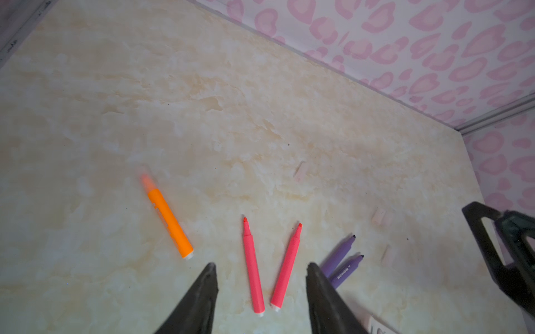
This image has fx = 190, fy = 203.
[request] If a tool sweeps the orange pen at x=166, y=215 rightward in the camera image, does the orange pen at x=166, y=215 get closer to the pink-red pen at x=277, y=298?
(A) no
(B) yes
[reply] B
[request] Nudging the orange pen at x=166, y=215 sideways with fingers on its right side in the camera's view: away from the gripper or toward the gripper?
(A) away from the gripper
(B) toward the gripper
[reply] A
